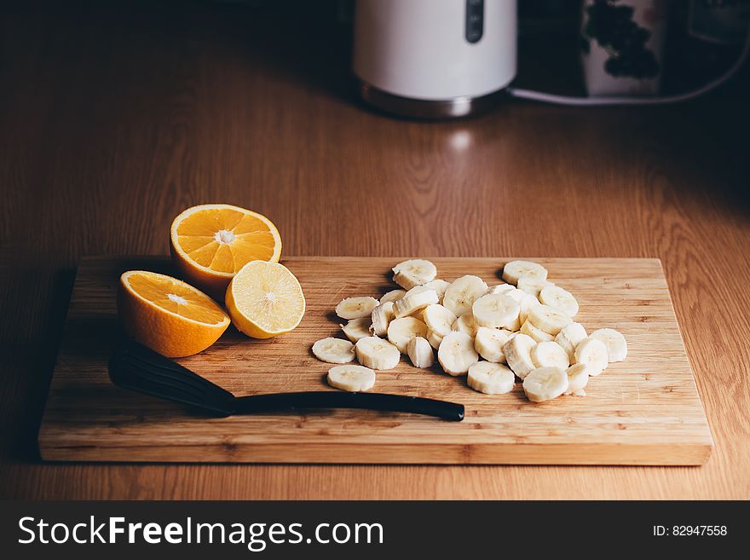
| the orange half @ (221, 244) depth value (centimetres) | 96.8 |
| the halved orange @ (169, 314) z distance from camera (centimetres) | 89.6 |
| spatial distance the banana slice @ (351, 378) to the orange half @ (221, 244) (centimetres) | 13.9 |
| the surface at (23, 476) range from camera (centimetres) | 87.0 |
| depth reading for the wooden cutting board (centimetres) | 92.8 |
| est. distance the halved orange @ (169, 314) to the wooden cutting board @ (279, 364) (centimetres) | 8.1 |
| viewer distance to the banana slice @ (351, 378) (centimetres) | 90.5 |
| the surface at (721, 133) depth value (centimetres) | 125.7 |
